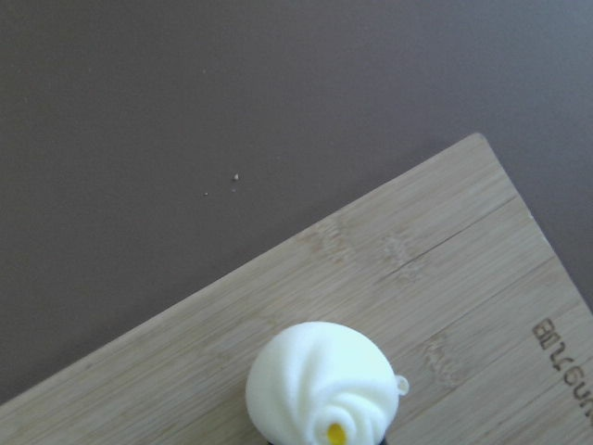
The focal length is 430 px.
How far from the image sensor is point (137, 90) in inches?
7.66

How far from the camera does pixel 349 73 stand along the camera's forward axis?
0.682ft

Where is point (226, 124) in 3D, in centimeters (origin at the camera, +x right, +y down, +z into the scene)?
(-3.2, -4.6, 19.7)

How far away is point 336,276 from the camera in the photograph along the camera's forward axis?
174 mm

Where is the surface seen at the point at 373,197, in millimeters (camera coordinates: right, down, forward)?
(32, -11, 182)

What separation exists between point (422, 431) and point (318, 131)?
0.135 m

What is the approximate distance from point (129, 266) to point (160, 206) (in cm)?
2.9

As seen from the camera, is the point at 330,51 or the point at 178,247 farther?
the point at 330,51

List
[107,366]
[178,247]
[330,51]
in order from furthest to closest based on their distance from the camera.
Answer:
[330,51] > [178,247] > [107,366]

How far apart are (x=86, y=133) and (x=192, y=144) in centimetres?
4.6

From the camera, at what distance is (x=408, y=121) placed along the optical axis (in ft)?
0.681

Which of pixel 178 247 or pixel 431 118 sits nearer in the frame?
pixel 178 247

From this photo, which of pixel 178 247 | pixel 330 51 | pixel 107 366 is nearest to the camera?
pixel 107 366

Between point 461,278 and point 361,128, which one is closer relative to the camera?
point 461,278

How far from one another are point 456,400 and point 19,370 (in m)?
0.174

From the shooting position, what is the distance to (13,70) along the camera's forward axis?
0.620 ft

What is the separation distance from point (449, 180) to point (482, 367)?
7.9cm

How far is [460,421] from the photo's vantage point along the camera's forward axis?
0.170 m

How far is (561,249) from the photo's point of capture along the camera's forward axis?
206 millimetres

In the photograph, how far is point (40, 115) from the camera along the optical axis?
188 mm

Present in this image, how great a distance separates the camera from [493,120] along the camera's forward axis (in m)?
0.213

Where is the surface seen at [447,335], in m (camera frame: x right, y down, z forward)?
(0.061, 0.045, 0.175)

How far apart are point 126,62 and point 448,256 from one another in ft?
0.546
